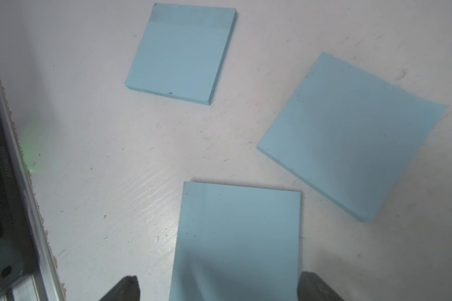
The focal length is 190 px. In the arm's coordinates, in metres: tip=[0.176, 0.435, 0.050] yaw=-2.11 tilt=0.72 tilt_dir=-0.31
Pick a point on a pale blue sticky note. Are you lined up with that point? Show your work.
Pale blue sticky note: pixel (237, 253)
Spot straight below the gripper: (216, 266)
Gap right in the picture ≈ 0.014 m
Gap up in the picture ≈ 0.007 m
Picture right, in the arm's axes = (cos(yaw), sin(yaw)) = (cos(-2.11), sin(-2.11)) = (-0.513, -0.858)
Picture up, in the arm's axes = (-sin(yaw), cos(yaw)) = (0.858, -0.513)
Move = gap right × picture right + gap up × picture up = 0.014 × (-0.513, -0.858) + 0.007 × (0.858, -0.513) = (-0.001, -0.016) m
New position = tip + move = (0.176, 0.435) + (-0.001, -0.016) = (0.175, 0.419) m
Distance to move = √((-0.001)² + (-0.016)²) = 0.016 m
Lined up (within 0.02 m)? 0.016 < 0.02, so yes
